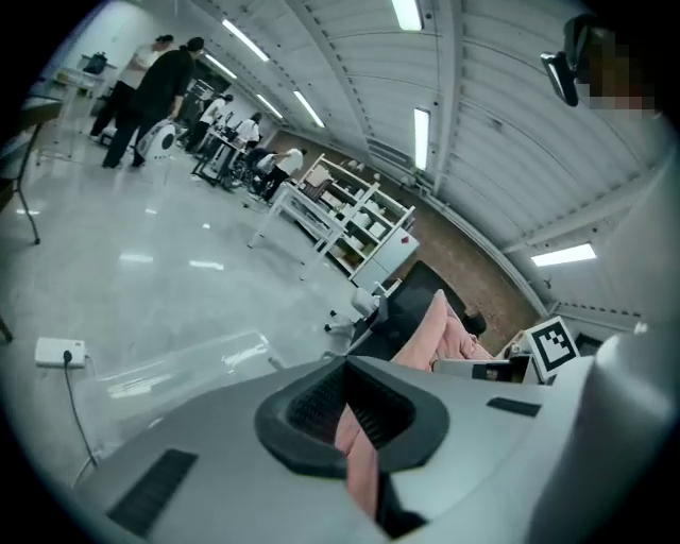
point (394, 221) distance from viewpoint	3.43 m.
camera proximity point (295, 191) vs point (447, 298)	Point (447, 298).
point (211, 245) depth	1.13 m.
distance from point (295, 191) to point (211, 245)	0.90 m.
